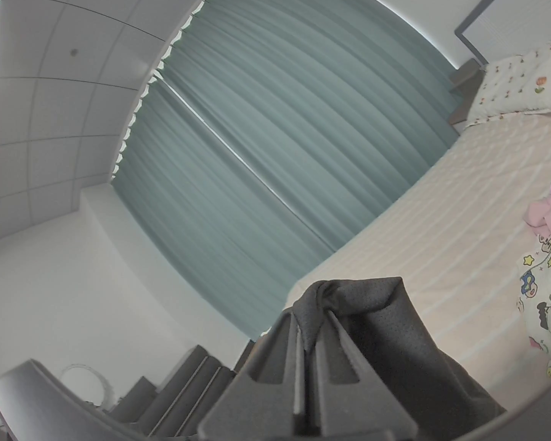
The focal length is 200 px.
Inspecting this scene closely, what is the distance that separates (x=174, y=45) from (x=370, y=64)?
191.5 cm

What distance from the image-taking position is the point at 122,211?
2291 millimetres

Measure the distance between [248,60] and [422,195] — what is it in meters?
1.619

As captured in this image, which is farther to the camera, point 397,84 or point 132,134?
point 132,134

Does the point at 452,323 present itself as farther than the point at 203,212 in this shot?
No

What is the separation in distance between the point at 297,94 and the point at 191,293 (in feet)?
7.728

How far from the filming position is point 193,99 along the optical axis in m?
1.590

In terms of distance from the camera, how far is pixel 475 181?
1.561 feet

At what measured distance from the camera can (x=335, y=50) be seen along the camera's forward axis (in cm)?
110.2

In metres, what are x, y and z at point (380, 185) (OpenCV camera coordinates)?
(0.772, -0.248, 1.313)

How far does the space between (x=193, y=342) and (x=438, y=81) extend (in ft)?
10.867

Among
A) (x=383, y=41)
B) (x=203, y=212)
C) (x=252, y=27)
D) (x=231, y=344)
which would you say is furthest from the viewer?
(x=231, y=344)

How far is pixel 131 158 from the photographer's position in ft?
6.891

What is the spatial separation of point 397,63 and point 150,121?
241.1cm

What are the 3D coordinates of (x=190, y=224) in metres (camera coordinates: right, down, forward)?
(-0.891, 0.053, 2.024)

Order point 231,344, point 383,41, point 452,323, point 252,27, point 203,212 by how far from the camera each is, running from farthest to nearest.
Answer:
point 231,344
point 203,212
point 252,27
point 383,41
point 452,323

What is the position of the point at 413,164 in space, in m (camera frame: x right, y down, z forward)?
(0.996, -0.399, 1.182)

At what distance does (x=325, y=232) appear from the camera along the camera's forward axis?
5.144ft

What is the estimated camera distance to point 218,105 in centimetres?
153.3

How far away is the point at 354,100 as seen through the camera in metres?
1.188

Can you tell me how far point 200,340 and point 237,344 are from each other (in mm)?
451

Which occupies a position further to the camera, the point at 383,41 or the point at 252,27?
the point at 252,27

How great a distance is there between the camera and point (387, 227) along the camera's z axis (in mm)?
885
